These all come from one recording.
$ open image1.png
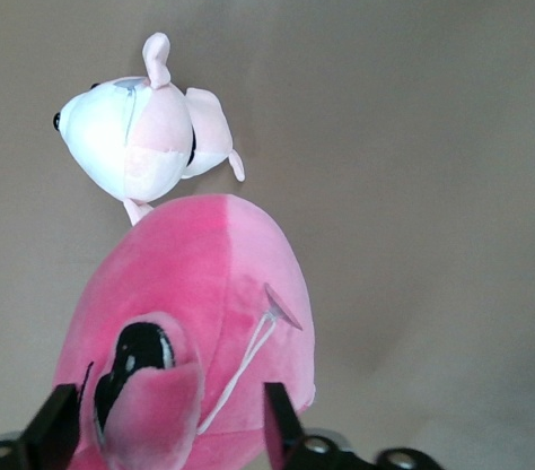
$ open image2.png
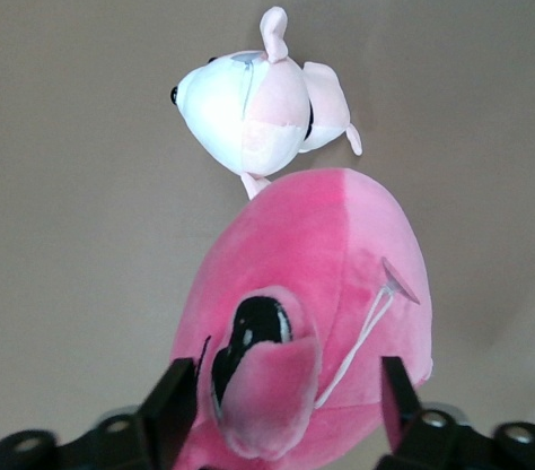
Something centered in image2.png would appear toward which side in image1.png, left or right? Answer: left
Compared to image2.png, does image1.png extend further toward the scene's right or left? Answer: right
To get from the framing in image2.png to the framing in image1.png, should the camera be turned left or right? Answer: right
